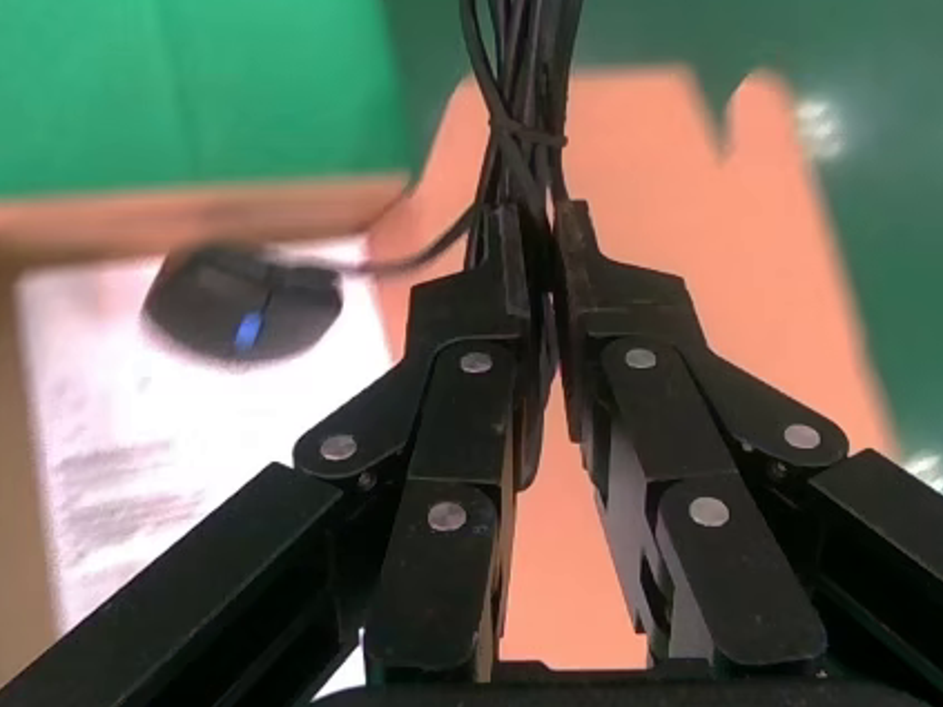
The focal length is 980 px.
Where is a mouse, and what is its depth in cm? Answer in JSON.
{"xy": [246, 306], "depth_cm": 39.1}
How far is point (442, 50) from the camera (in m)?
0.510
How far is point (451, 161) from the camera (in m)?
0.405
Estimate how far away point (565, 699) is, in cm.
6.8
